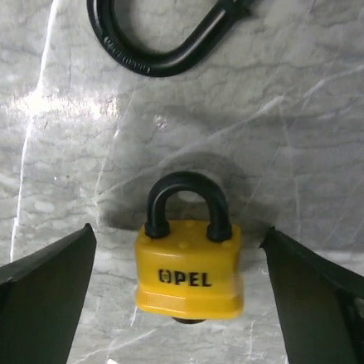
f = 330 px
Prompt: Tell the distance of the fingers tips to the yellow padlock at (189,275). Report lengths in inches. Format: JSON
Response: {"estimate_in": 0.9}

